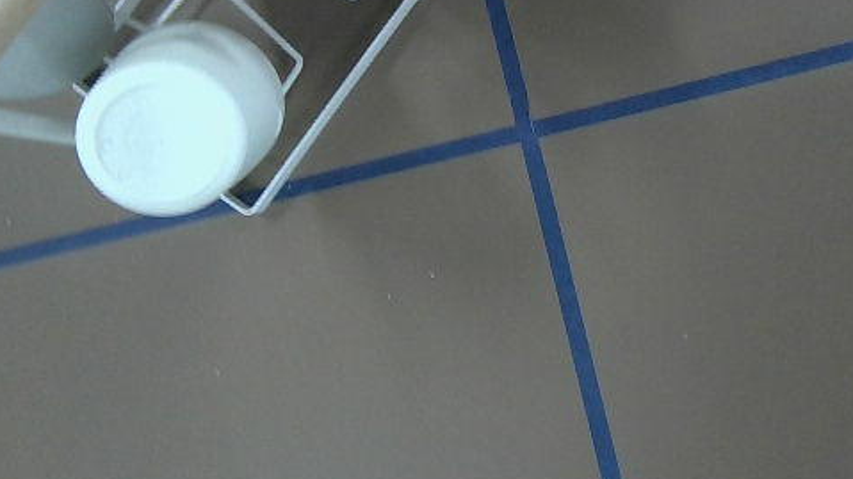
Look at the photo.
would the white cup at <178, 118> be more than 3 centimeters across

yes

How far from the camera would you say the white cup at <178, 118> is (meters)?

0.287 meters.

